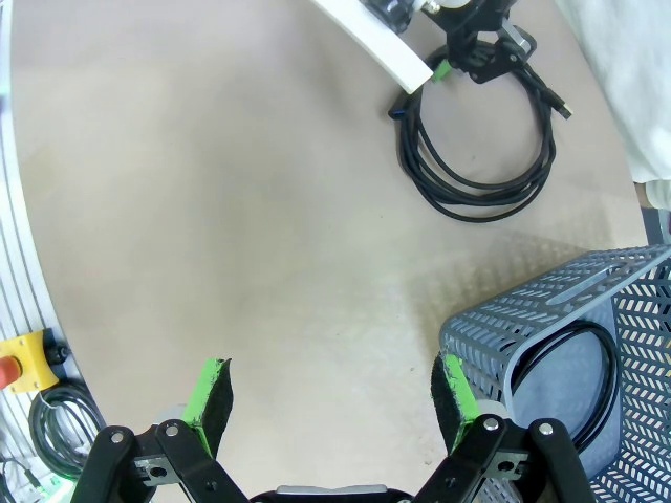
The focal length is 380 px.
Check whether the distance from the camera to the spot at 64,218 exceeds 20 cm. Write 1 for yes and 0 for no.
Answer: 1
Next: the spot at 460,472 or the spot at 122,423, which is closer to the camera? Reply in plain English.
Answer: The spot at 460,472 is nearer the lens.
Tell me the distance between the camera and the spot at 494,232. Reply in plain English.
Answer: Roughly 31.0 cm from the viewpoint.
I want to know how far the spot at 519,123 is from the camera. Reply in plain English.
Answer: 31.0 cm.
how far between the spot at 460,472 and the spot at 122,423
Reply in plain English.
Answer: Roughly 31.8 cm in a straight line.
